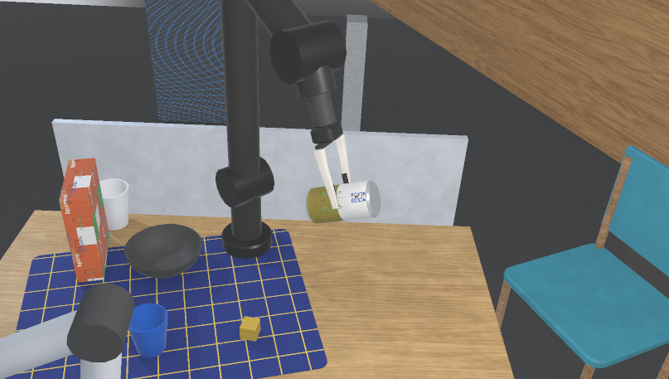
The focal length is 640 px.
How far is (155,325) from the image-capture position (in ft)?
4.066

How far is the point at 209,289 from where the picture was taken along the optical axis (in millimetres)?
1376

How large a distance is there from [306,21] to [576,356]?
1.871 meters

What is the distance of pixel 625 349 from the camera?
5.956 feet

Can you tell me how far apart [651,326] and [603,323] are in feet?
0.461

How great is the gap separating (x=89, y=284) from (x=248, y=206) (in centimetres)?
37.6

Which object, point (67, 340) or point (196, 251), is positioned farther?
point (196, 251)

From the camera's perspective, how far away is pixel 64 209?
1.271 meters

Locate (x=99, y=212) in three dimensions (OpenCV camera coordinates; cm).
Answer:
(-51.3, 5.1, 140.1)

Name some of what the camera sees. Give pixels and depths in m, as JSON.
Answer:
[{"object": "bowl", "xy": [163, 250], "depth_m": 1.467}, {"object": "cup", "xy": [115, 204], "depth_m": 1.488}, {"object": "cube", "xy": [249, 328], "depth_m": 1.240}, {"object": "box", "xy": [84, 219], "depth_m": 1.293}]

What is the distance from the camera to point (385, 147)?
1729 mm

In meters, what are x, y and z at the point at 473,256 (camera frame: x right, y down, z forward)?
(0.329, 0.158, 1.509)

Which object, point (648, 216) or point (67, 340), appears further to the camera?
point (648, 216)

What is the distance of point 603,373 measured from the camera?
2.335 meters

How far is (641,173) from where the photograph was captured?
1986 mm

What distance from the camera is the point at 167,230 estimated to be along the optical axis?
4.844 ft

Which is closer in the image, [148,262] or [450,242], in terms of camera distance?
[148,262]

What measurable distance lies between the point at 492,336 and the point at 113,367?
2.619 feet
